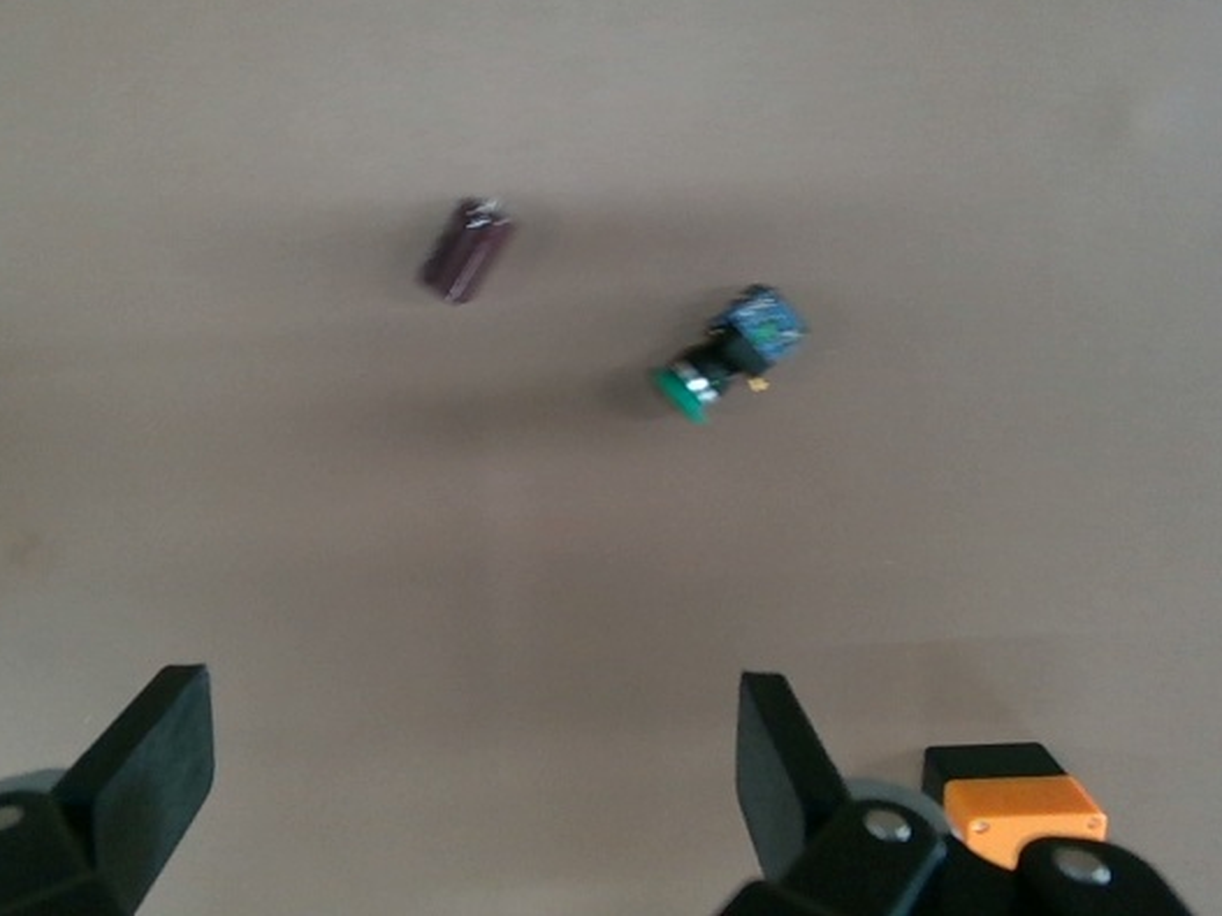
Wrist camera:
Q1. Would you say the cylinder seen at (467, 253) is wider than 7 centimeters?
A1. no

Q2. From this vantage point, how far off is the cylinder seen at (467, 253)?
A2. 46.4 centimeters

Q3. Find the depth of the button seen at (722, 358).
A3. 48.0 centimeters

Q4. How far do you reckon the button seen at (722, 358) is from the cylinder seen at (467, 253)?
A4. 14.6 centimeters

